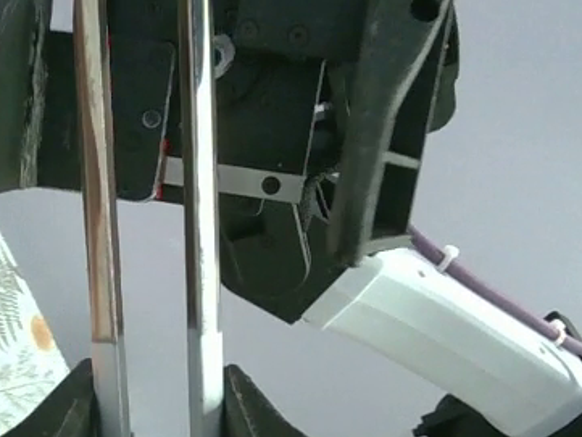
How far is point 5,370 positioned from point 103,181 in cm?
54.9

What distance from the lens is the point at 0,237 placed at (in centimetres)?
68.6

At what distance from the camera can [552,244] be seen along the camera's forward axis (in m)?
0.772

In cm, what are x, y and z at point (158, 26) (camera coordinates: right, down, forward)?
(-4.2, -6.0, 21.8)

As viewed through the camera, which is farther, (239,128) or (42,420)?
(239,128)

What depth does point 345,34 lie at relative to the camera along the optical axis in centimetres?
21.7

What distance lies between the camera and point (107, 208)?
123mm

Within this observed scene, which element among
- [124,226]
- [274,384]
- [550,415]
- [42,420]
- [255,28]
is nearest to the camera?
[42,420]

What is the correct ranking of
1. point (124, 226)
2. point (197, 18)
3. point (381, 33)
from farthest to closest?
point (124, 226), point (381, 33), point (197, 18)

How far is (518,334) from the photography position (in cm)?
40.0

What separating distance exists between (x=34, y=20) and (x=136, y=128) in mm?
45

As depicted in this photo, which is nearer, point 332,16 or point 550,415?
point 332,16

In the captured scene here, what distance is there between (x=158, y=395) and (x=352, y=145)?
28.88 inches

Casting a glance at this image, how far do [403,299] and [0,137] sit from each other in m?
0.238

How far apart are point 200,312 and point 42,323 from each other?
648 millimetres

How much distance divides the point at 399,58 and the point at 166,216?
608mm

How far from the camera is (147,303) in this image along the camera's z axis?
2.599 feet

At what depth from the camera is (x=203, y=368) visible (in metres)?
0.119

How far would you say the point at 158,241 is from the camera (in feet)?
2.528

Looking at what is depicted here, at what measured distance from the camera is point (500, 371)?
399 millimetres

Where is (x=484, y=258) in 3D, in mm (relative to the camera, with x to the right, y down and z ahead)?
(198, 45, 772)

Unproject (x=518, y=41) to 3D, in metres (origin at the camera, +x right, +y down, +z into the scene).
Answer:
(0.208, -0.164, 0.714)
